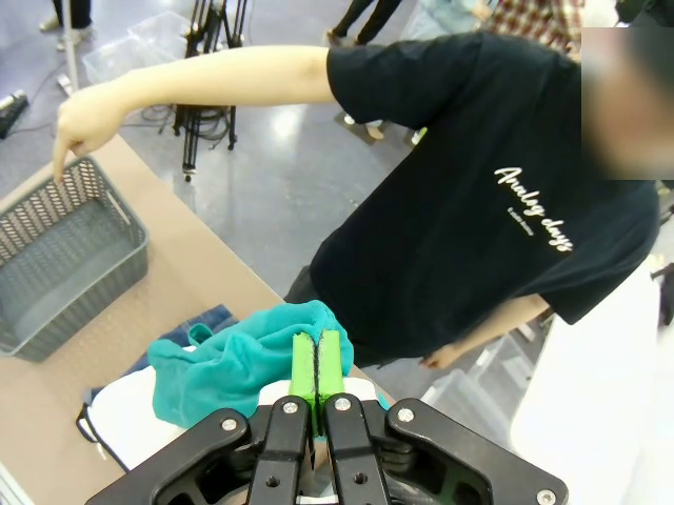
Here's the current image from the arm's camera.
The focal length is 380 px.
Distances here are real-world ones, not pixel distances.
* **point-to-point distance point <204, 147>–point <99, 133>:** 1.51 meters
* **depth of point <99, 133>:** 0.38 meters
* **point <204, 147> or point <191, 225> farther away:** point <204, 147>
